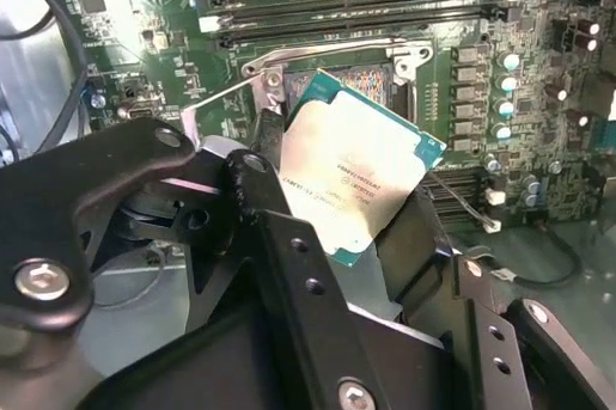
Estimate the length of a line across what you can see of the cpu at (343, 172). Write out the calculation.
Real size ≈ 4.2 cm
Edge pixels: (284, 137), (401, 207)
Size in pixels = √((401 - 284)² + (207 - 137)²) = 136 px
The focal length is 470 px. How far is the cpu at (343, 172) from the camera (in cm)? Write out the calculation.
Distance from the camera = focal length × real size / size in pixels = 470 × 4.2 / 136 = 14.5 cm
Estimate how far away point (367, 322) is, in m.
0.088
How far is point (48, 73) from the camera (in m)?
0.273
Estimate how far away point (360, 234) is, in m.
0.152
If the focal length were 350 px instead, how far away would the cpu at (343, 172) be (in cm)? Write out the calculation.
Distance from the camera = focal length × real size / size in pixels = 350 × 4.2 / 136 = 10.8 cm
